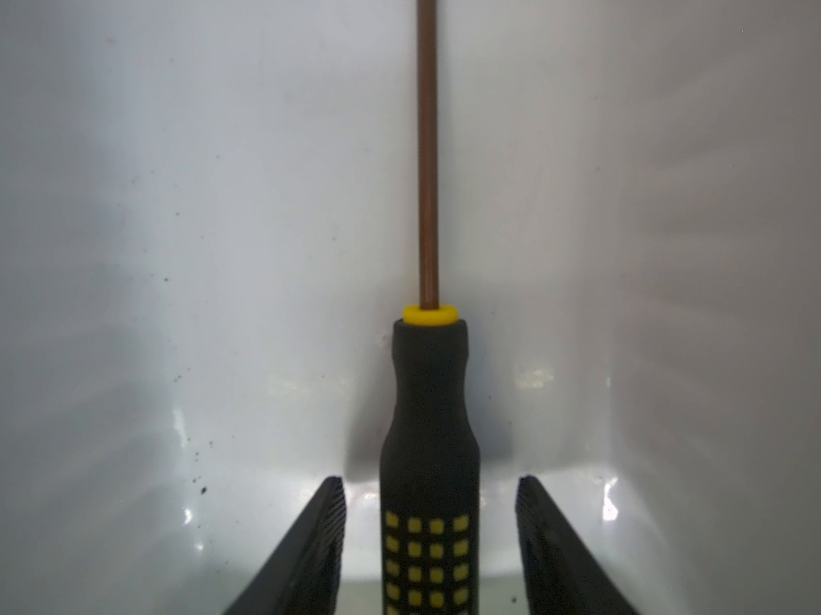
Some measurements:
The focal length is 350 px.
Prompt: Is the thin shaft inside 3 cm of the manipulator's finger tips?
Response: no

Prompt: Please state the horizontal and vertical adjustment that aligns the gripper's axis with the screwdriver.
Response: 0.1 cm to the left; 1.5 cm up

